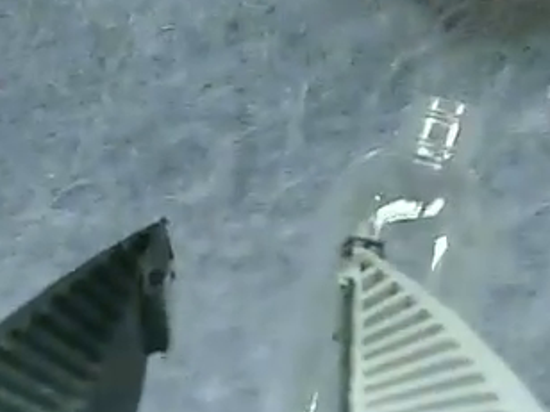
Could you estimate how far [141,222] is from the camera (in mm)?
231

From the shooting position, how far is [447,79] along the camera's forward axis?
0.21 metres

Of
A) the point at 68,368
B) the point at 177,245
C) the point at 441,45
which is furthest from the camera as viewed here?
the point at 177,245

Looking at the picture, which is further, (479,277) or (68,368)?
(479,277)

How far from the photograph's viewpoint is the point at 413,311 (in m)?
0.11

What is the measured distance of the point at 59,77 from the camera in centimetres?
22.6

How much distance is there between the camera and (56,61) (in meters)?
0.23

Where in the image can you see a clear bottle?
(404, 182)

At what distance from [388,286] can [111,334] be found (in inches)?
1.58

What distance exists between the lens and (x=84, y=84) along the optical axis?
0.23 metres

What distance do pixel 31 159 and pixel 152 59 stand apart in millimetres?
48

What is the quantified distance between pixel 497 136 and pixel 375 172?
0.104ft

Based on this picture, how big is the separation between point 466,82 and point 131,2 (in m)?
0.09

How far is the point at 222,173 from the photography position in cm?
22.4

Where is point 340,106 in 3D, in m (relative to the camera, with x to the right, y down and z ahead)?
(0.017, -0.027, 0.216)

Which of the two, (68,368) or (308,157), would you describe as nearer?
(68,368)

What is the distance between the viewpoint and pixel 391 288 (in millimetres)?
119

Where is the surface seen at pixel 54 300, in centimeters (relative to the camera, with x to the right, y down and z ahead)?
(-3.0, 1.3, 10.8)
